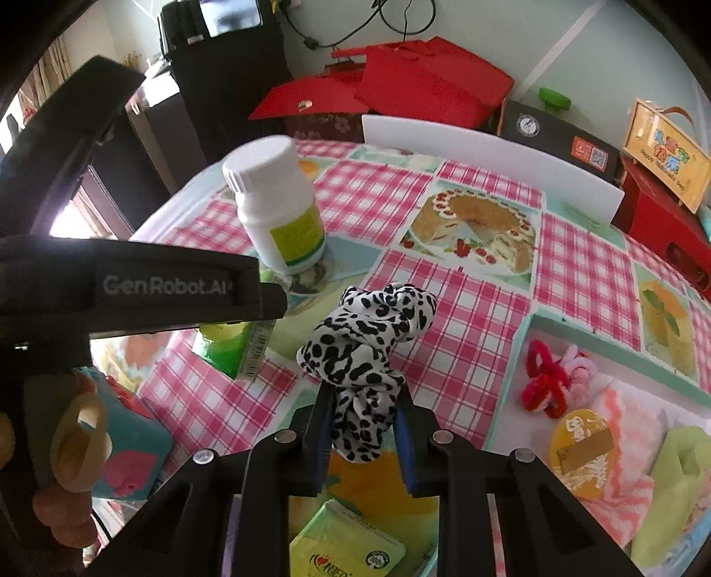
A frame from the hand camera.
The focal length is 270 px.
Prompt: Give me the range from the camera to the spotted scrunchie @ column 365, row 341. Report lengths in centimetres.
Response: 10.3

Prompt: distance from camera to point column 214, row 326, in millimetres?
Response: 141

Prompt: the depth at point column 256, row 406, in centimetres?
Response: 15.9

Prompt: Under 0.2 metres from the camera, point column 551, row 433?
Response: Yes

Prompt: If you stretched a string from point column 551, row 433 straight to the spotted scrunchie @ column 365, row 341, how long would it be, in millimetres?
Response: 129

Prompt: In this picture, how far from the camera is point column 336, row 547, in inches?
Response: 3.6

